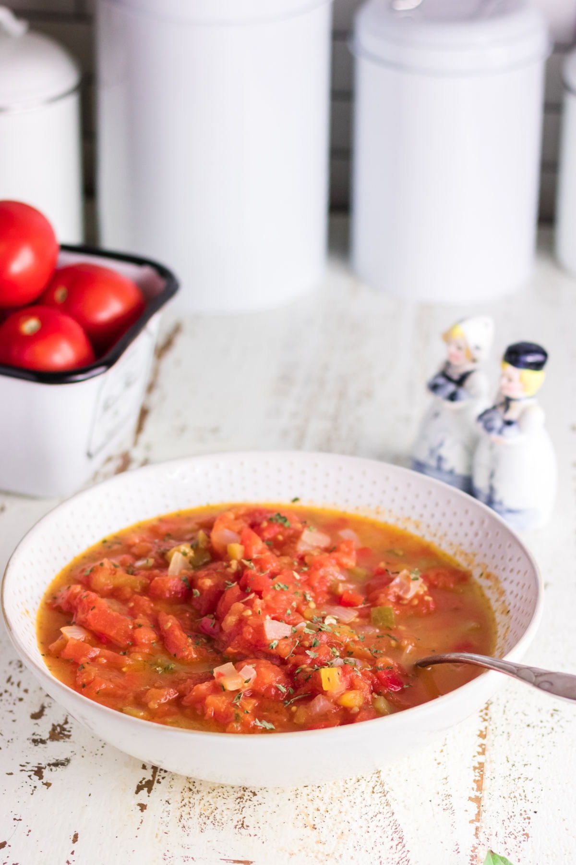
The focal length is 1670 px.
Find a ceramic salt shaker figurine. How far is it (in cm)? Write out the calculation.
Position in the image: (517, 445)
Edge pixels: (515, 527), (519, 342)
Size in the image = √((519 − 515)² + (527 − 342)²) = 185 px
Physical size ≈ 8.3 cm
Depth = focal length × physical size ÷ size in the image = 1670 × 8.3 ÷ 185 = 74.9 cm
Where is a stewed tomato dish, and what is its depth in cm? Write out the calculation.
Position in the image: (262, 621)
Edge pixels: (38, 621), (490, 618)
Size in the image = √((490 − 38)² + (621 − 618)²) = 452 px
Physical size ≈ 17.9 cm
Depth = focal length × physical size ÷ size in the image = 1670 × 17.9 ÷ 452 = 66.1 cm
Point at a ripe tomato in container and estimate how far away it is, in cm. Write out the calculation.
Position in the image: (96, 301)
Edge pixels: (52, 277), (134, 322)
Size in the image = √((134 − 52)² + (322 − 277)²) = 94 px
Physical size ≈ 4.6 cm
Depth = focal length × physical size ÷ size in the image = 1670 × 4.6 ÷ 94 = 81.7 cm
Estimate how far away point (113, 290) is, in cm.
81.9
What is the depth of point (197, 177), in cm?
95.2
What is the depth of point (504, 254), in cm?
100.1
